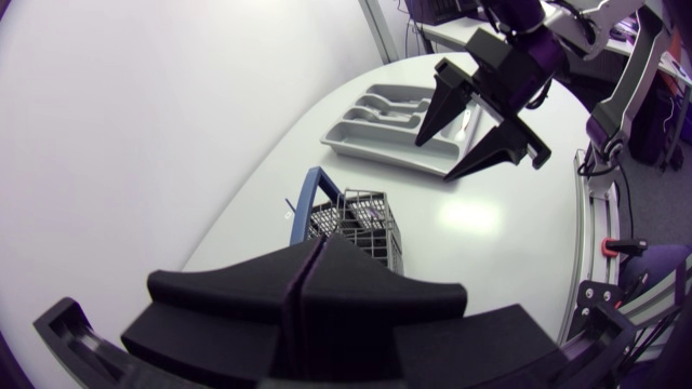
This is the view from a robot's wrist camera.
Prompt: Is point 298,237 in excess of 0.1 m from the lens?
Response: yes

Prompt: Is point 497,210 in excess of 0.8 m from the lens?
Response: no

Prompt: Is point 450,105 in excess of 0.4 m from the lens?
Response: no

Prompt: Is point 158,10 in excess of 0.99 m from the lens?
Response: no

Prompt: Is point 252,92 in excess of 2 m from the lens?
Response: no

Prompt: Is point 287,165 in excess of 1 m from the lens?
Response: no

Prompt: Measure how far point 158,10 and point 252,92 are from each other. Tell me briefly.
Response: Point 158,10 and point 252,92 sit about 0.433 m from each other.

